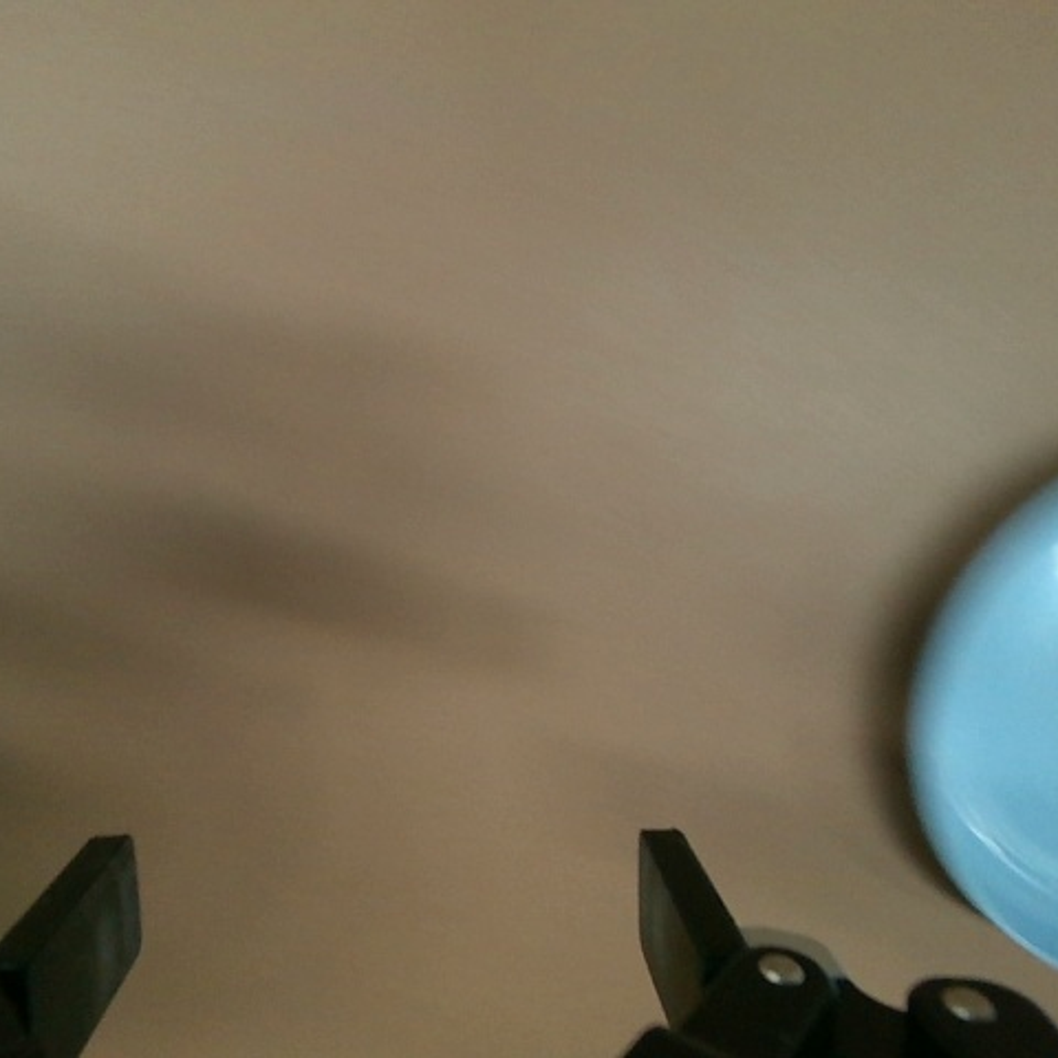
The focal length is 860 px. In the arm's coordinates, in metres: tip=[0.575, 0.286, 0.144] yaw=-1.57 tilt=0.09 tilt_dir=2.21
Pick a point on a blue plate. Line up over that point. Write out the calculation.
Blue plate: pixel (1030, 677)
Where the gripper would land: (439, 630)
Gap right in the image ~ 0.206 m
Gap up in the image ~ -0.015 m
Image right, in the arm's axes = (cos(yaw), sin(yaw)) = (cos(-1.57), sin(-1.57)) = (0.001, -1.000)
Image up, in the arm's axes = (-sin(yaw), cos(yaw)) = (1.000, 0.001)
Move = gap right * image right + gap up * image up = 0.206 * (0.001, -1.000) + (-0.015) * (1.000, 0.001) = (-0.015, -0.206) m
New position = tip + move = (0.575, 0.286) + (-0.015, -0.206) = (0.560, 0.080) m
Distance to move = sqrt((-0.015)**2 + (-0.206)**2) = 0.207 m
Lined up before the move (within 0.02 m)? 0.207 >= 0.02, so no
